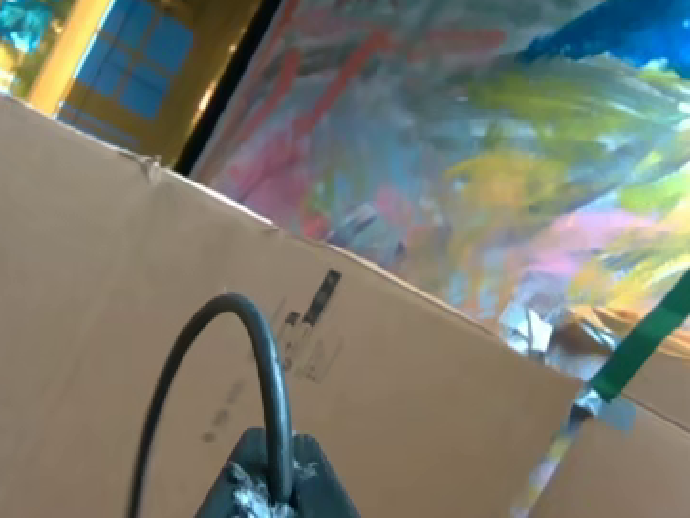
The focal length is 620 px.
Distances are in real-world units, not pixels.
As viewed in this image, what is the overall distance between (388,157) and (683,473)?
0.954 meters

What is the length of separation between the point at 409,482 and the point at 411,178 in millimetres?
838

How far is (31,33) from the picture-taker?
6.648ft

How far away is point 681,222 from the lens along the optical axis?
109.8cm

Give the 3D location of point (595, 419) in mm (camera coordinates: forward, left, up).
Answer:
(1084, -414, -267)

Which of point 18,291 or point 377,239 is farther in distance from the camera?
point 377,239

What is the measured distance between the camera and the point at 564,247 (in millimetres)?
1222

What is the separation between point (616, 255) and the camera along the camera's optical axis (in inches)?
45.38

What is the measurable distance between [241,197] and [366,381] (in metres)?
1.394

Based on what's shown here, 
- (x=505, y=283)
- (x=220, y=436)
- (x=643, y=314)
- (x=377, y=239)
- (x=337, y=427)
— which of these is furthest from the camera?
(x=377, y=239)

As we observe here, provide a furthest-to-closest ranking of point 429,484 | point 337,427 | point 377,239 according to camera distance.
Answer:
1. point 377,239
2. point 429,484
3. point 337,427

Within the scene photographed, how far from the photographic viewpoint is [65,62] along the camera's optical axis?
2.108 m

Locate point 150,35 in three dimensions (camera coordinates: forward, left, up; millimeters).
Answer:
(2212, 721, 827)

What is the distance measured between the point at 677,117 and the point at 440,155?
19.87 inches

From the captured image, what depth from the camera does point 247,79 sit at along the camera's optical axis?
229.7cm

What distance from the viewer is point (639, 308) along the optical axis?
109.7cm

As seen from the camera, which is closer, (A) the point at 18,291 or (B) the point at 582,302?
(A) the point at 18,291

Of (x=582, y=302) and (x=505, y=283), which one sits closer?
(x=582, y=302)

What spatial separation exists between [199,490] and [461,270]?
0.839 meters

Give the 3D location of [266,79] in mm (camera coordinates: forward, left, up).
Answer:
(2203, 284, 647)

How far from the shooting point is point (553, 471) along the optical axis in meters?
1.100

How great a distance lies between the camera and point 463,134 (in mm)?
1481

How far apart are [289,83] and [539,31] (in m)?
0.912
